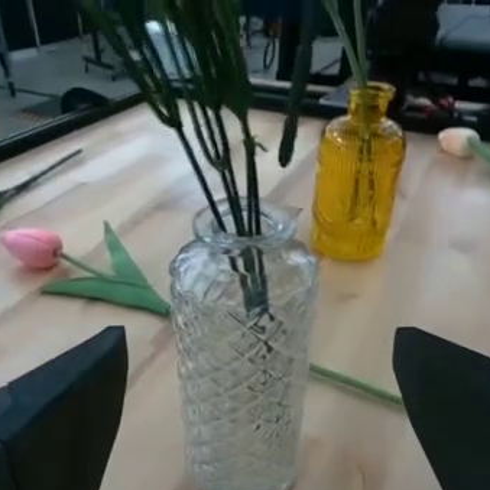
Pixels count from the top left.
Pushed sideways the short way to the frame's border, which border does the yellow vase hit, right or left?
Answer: right
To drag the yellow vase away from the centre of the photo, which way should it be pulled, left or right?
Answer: right
